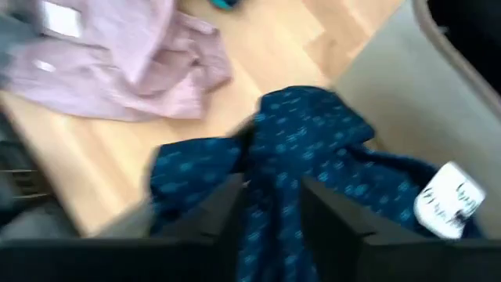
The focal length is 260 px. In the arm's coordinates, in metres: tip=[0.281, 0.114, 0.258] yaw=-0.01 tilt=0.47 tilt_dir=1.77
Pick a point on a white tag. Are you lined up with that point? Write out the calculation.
White tag: at (61, 16)
Going straight down, the gripper lands at: (275, 172)
Offset right in the image ≈ -0.299 m
Offset up in the image ≈ 0.216 m
Image right, in the arm's axes = (cos(yaw), sin(yaw)) = (cos(-0.01), sin(-0.01)) = (1.000, -0.010)
Image up, in the arm's axes = (-sin(yaw), cos(yaw)) = (0.010, 1.000)
Move = offset right × image right + offset up × image up = -0.299 × (1.000, -0.010) + 0.216 × (0.010, 1.000) = (-0.297, 0.219) m
Target = tip + move = (0.281, 0.114) + (-0.297, 0.219) = (-0.016, 0.333) m
Length of the move = √((-0.297)² + 0.219²) = 0.369 m
Lined up (within 0.02 m)? 0.369 ≥ 0.02, so no
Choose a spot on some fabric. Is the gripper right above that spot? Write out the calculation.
Fabric: at (136, 71)
Going straight down, the gripper lands at: (275, 172)
Offset right in the image ≈ -0.181 m
Offset up in the image ≈ 0.131 m
Image right, in the arm's axes = (cos(yaw), sin(yaw)) = (cos(-0.01), sin(-0.01)) = (1.000, -0.010)
Image up, in the arm's axes = (-sin(yaw), cos(yaw)) = (0.010, 1.000)
Move = offset right × image right + offset up × image up = -0.181 × (1.000, -0.010) + 0.131 × (0.010, 1.000) = (-0.180, 0.133) m
Target = tip + move = (0.281, 0.114) + (-0.180, 0.133) = (0.101, 0.247) m
Length of the move = √((-0.180)² + 0.133²) = 0.224 m
Lined up (within 0.02 m)? 0.224 ≥ 0.02, so no
